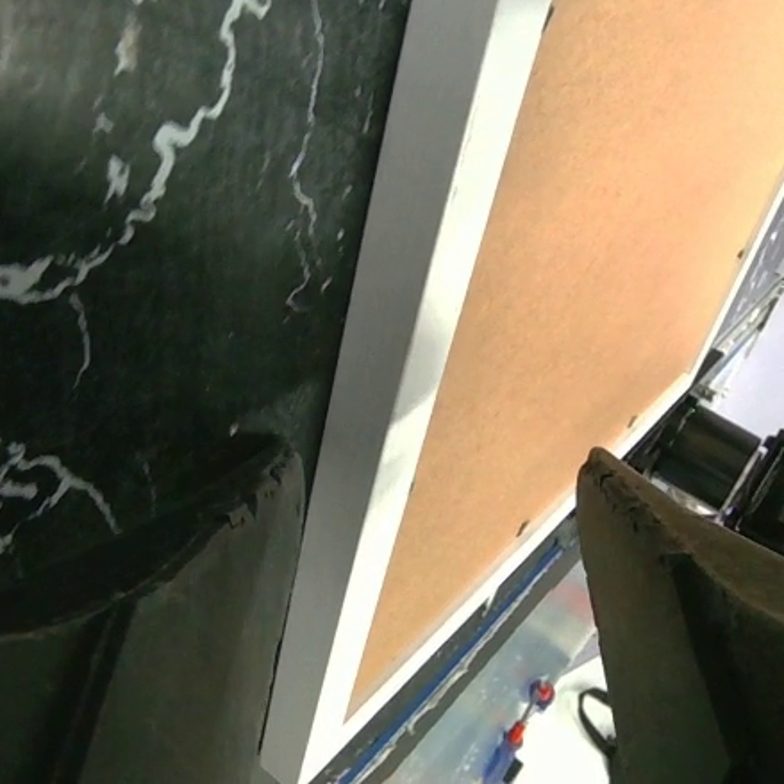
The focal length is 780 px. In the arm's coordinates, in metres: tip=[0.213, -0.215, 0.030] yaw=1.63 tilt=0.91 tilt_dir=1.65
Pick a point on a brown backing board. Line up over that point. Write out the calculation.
Brown backing board: at (702, 15)
Where the gripper would land: (400, 433)
Offset right in the image: about 0.130 m
Offset up in the image: about 0.034 m
Image right, in the arm's axes = (cos(yaw), sin(yaw)) = (cos(1.63), sin(1.63)) = (-0.059, 0.998)
Image up, in the arm's axes = (-sin(yaw), cos(yaw)) = (-0.998, -0.059)
Move = offset right * image right + offset up * image up = 0.130 * (-0.059, 0.998) + 0.034 * (-0.998, -0.059) = (-0.042, 0.128) m
Target = tip + move = (0.213, -0.215) + (-0.042, 0.128) = (0.171, -0.087) m
Length of the move = sqrt((-0.042)^2 + 0.128^2) = 0.135 m
Lined up before moving (within 0.02 m)? 0.135 >= 0.02, so no
